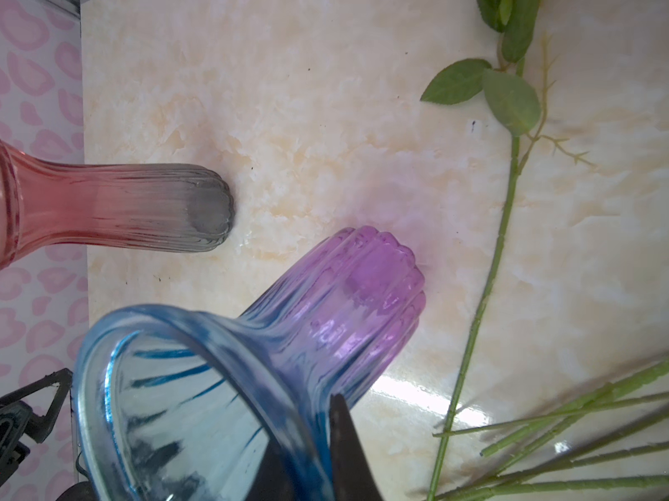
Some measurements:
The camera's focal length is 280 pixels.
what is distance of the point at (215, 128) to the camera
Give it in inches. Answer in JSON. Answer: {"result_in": 14.0}
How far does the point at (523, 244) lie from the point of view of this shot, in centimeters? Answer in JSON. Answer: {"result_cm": 23.7}
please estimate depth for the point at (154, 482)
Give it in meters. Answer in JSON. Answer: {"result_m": 0.099}
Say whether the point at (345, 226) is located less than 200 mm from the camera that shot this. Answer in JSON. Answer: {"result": false}
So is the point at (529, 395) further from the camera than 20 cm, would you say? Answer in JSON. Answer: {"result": true}
